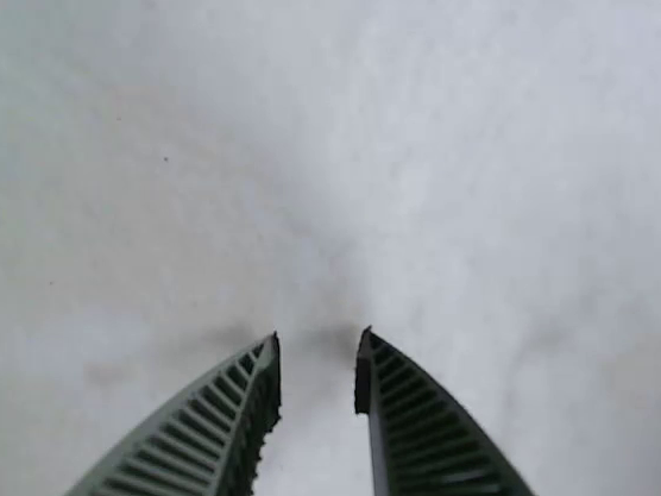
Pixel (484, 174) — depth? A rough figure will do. 13 cm
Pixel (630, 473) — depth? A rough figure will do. 14 cm
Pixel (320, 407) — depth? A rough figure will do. 13 cm
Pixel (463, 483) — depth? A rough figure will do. 8 cm
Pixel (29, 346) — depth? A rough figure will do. 13 cm
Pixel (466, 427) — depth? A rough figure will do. 10 cm
